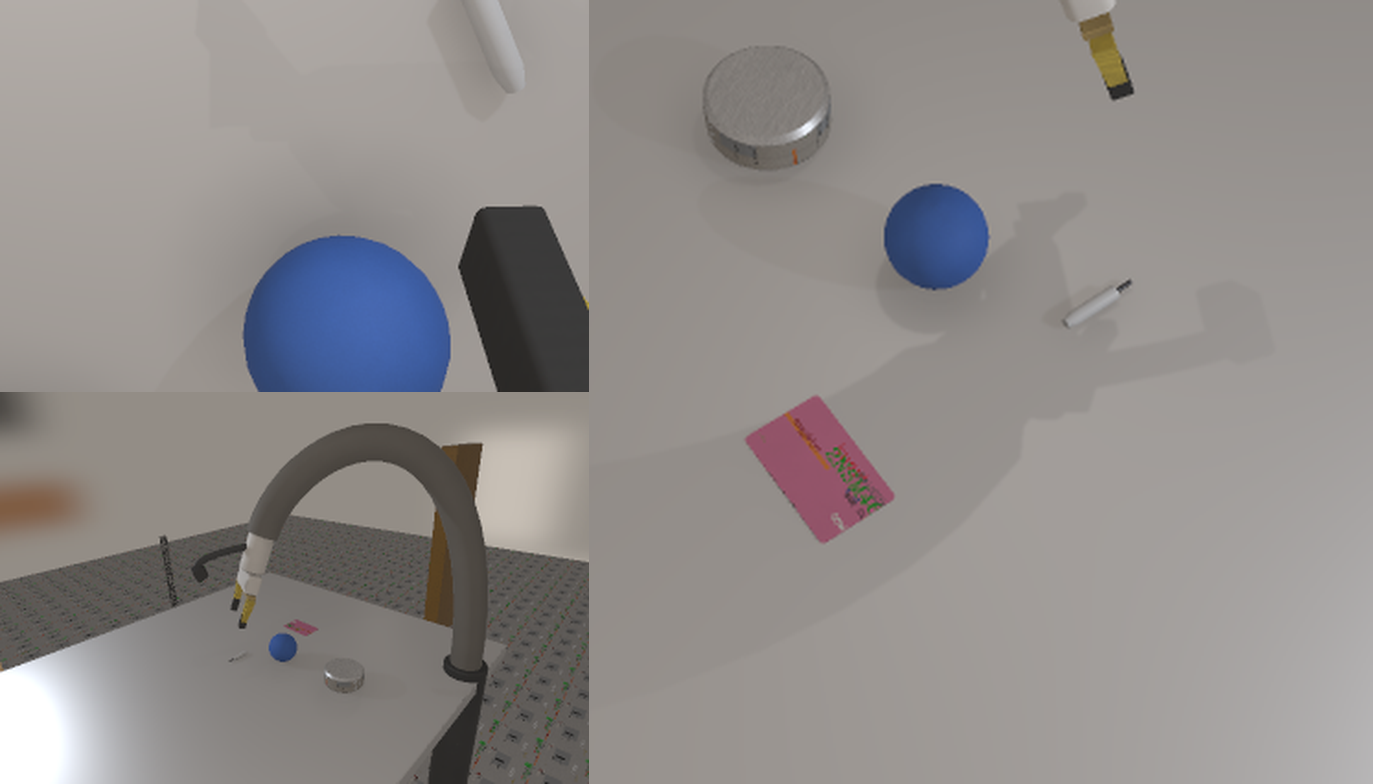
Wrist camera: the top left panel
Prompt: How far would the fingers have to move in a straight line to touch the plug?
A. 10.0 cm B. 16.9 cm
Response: B

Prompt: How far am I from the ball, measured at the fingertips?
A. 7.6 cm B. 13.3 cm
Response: B

